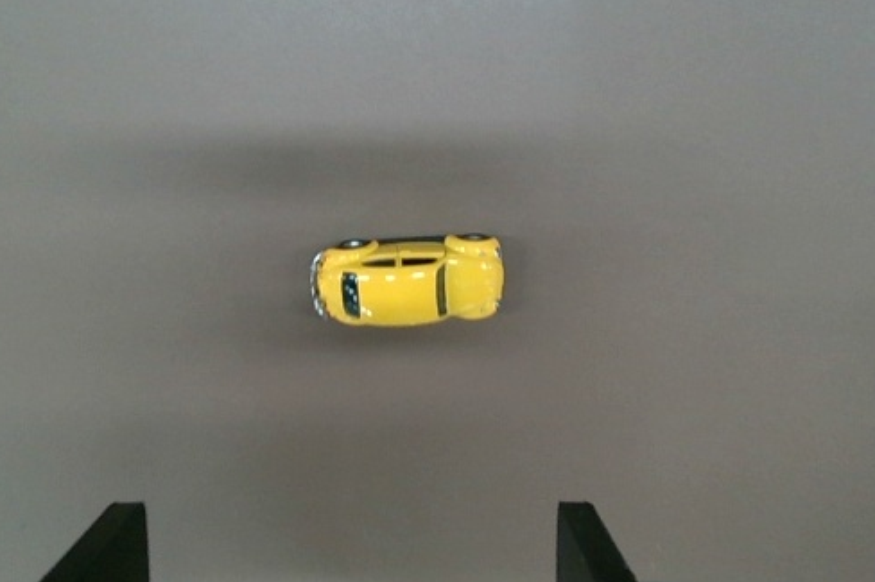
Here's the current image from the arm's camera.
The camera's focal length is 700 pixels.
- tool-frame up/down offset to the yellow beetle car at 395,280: up by 2.8 centimetres
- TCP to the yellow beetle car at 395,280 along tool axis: 21.5 centimetres
